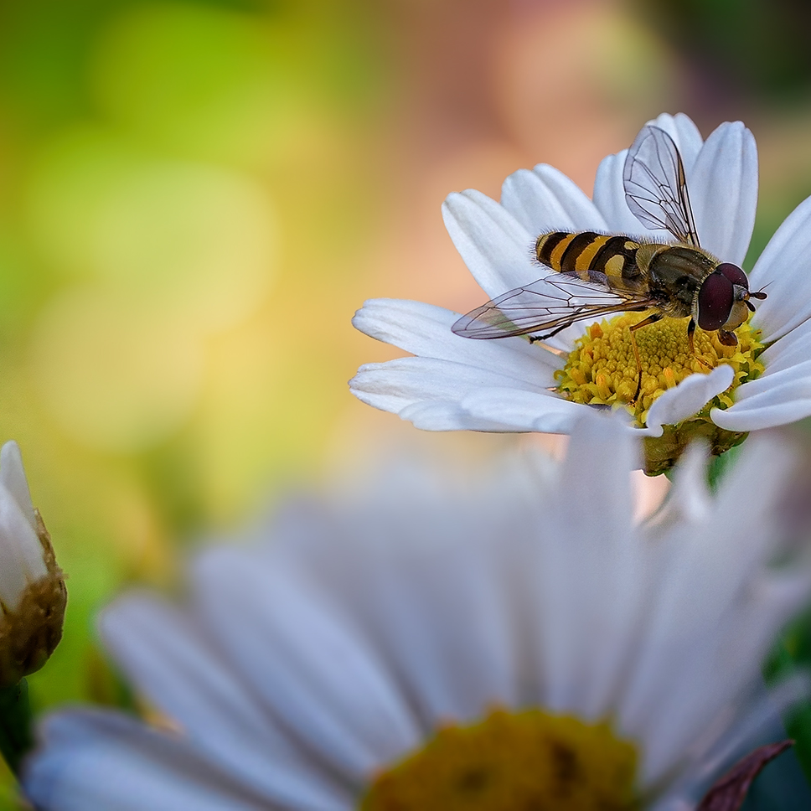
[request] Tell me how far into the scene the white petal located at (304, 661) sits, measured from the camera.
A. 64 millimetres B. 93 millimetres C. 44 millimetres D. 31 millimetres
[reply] A
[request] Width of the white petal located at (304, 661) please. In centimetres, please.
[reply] 0.4 centimetres
